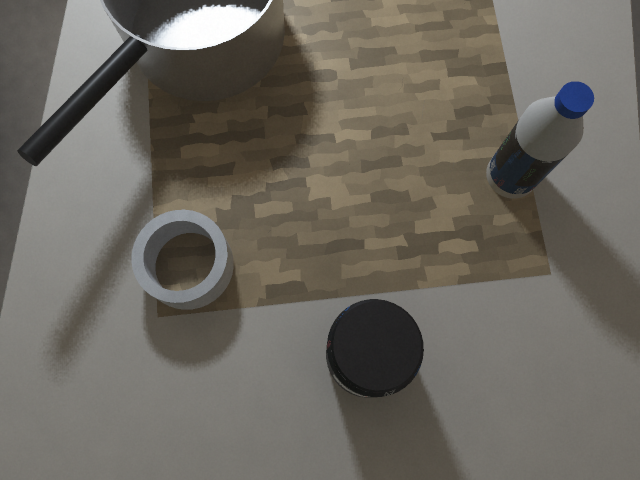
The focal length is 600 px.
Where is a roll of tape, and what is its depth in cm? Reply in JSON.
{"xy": [160, 237], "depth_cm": 66.4}
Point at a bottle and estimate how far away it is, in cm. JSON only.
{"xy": [539, 141], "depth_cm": 57.0}
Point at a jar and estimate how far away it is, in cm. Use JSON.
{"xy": [374, 349], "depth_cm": 53.7}
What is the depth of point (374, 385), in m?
0.529
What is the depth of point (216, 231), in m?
0.641
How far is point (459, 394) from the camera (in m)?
0.644
